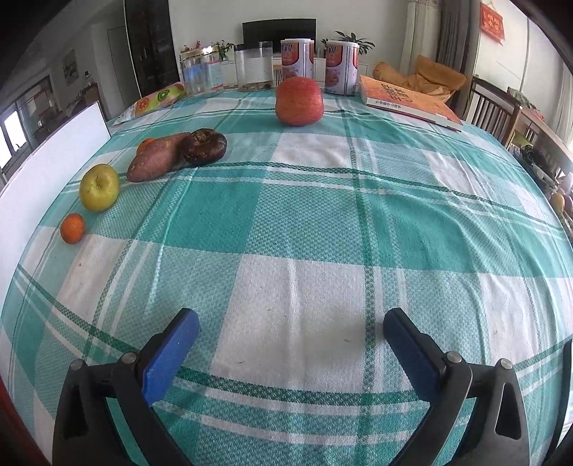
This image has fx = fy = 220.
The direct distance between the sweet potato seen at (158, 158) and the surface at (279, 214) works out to 5.4 inches.
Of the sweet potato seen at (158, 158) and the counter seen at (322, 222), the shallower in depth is the counter.
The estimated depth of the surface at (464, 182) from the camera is 7.3 inches.
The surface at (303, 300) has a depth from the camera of 4.6 inches.
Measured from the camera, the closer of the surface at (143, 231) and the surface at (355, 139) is the surface at (143, 231).
